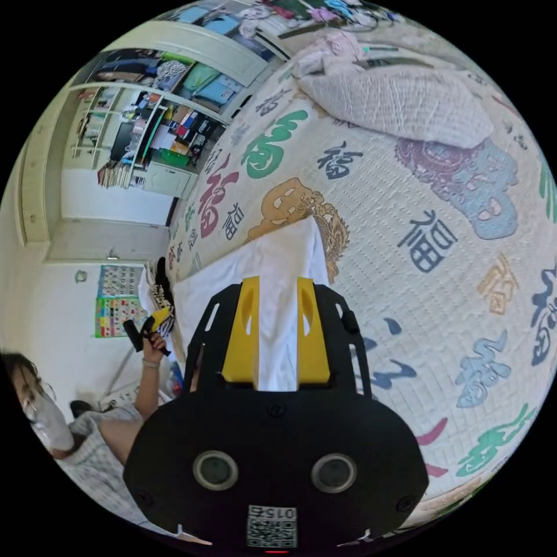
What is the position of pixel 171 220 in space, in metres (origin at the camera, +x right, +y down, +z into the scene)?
(-1.940, -1.064, 2.521)

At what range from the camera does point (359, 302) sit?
0.535 ft

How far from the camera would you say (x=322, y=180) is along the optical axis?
0.650 ft

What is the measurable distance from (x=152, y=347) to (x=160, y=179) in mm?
2012

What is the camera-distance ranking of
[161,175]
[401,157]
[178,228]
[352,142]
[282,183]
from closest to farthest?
[401,157] < [352,142] < [282,183] < [178,228] < [161,175]

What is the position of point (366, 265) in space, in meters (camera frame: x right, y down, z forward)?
(0.094, -0.014, 0.161)

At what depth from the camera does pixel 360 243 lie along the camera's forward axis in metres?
0.167

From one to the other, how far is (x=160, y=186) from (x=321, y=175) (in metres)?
2.244

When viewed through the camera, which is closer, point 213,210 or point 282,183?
point 282,183

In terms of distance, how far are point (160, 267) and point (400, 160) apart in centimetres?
97.9

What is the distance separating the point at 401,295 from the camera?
0.445ft

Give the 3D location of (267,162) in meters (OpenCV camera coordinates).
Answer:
(-0.020, -0.222, 0.270)

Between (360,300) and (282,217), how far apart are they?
0.535ft

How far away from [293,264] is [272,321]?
0.291 ft

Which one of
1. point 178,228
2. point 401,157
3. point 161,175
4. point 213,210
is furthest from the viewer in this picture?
point 161,175

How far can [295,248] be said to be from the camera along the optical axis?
22.1 cm

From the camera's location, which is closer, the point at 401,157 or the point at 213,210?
the point at 401,157

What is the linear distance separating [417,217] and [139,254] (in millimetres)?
2820

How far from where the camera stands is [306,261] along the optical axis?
206mm

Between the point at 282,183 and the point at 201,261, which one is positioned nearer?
the point at 282,183

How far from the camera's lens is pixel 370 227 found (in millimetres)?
160

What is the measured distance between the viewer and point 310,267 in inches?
8.04

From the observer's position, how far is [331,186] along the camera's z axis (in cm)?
19.0
